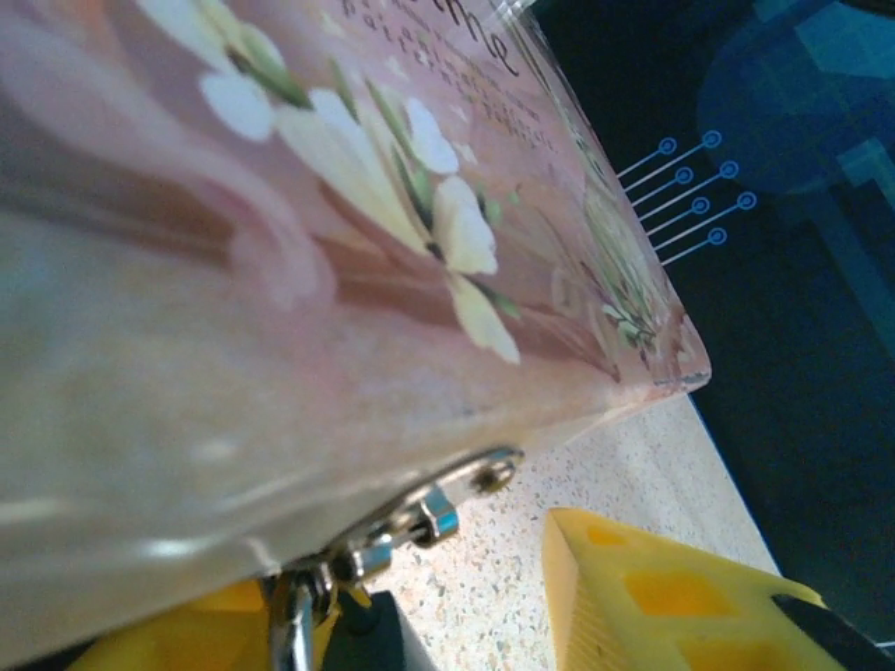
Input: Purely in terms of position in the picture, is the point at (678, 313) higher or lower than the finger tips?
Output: higher
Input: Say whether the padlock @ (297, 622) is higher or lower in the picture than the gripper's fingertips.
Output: lower
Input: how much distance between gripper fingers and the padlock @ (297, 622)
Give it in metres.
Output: 0.039
